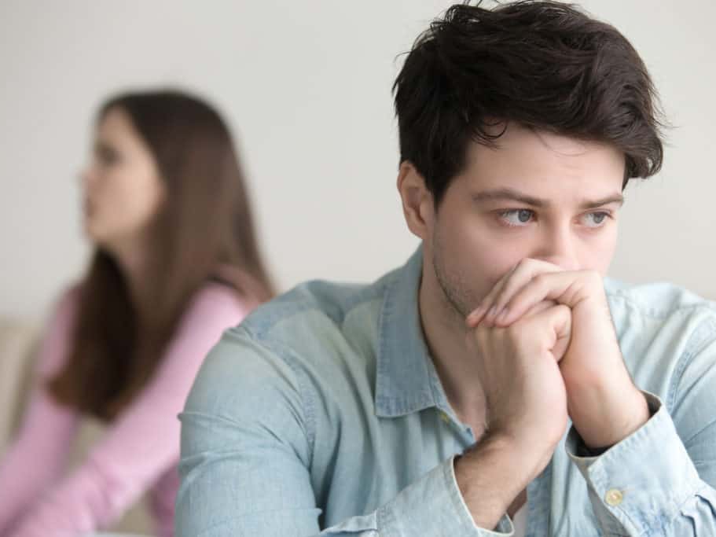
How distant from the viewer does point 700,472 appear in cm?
230

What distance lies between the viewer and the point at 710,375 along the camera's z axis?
2.37 meters

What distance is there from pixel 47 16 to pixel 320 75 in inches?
43.0

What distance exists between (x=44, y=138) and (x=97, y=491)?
2365mm

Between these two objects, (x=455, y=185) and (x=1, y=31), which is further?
(x=1, y=31)

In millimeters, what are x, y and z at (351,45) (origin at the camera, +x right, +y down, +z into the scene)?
(-16, -573, 5110)

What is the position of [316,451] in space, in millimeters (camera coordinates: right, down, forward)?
(-50, 219, 2381)

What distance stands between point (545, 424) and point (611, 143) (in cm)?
36

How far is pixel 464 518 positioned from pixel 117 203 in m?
2.60

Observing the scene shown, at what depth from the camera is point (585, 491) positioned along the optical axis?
2.41 meters

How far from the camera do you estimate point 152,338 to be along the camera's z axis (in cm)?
431

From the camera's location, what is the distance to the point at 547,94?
7.19ft

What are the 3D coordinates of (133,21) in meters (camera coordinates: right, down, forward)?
(-0.64, -0.70, 5.64)

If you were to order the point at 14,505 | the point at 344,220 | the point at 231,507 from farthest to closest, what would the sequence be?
the point at 344,220 > the point at 14,505 > the point at 231,507

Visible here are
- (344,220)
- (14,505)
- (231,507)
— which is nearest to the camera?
(231,507)

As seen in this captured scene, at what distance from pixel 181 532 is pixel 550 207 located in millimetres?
545

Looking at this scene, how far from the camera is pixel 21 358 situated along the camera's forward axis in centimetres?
561

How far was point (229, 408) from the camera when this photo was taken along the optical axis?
2296 millimetres

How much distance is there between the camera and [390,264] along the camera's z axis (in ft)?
16.7

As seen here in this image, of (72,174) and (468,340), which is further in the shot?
(72,174)

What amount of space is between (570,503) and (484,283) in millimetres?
287

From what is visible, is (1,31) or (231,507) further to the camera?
(1,31)

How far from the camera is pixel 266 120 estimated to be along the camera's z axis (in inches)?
209
